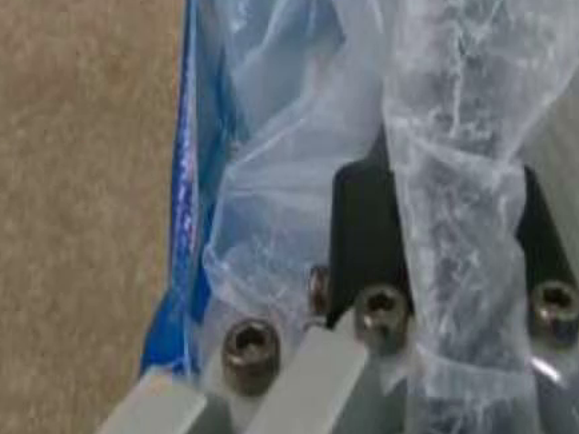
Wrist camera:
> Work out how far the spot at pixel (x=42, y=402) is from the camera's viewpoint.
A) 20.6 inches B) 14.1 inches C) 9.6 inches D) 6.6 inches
B)
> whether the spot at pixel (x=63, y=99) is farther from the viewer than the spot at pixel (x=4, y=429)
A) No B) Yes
B)
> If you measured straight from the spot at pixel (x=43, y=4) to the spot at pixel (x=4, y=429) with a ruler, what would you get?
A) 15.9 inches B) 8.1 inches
B)
